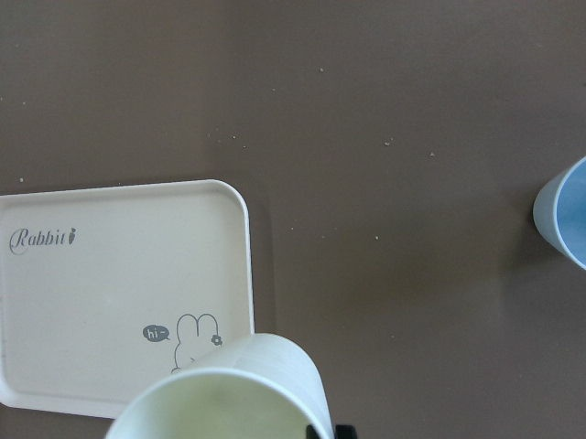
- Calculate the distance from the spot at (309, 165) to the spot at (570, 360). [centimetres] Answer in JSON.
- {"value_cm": 25}
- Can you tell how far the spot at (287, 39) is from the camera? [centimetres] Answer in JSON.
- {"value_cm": 36}
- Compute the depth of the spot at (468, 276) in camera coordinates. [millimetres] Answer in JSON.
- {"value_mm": 328}
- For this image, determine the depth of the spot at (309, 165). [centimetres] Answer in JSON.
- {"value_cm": 36}
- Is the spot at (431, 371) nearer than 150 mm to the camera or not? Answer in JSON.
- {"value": false}
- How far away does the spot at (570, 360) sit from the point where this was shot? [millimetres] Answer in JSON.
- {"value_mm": 310}
